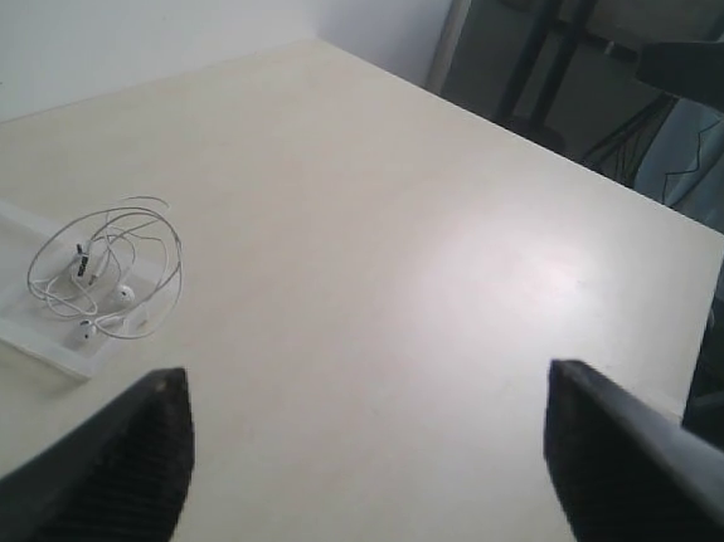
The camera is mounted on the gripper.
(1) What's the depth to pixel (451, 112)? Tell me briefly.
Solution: The camera sees pixel (451, 112) at a depth of 924 mm.
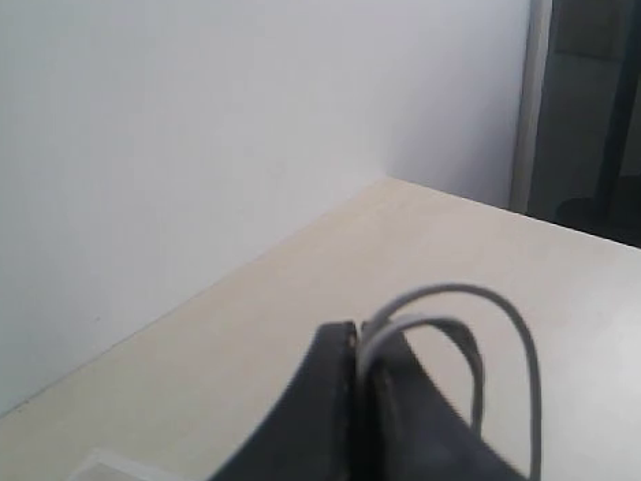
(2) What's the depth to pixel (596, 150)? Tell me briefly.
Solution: The camera sees pixel (596, 150) at a depth of 2831 mm.
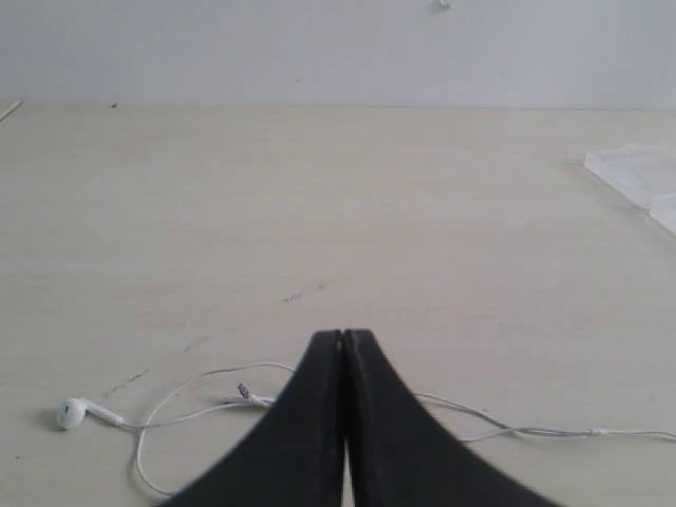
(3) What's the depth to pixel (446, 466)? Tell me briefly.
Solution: The camera sees pixel (446, 466) at a depth of 66 mm.
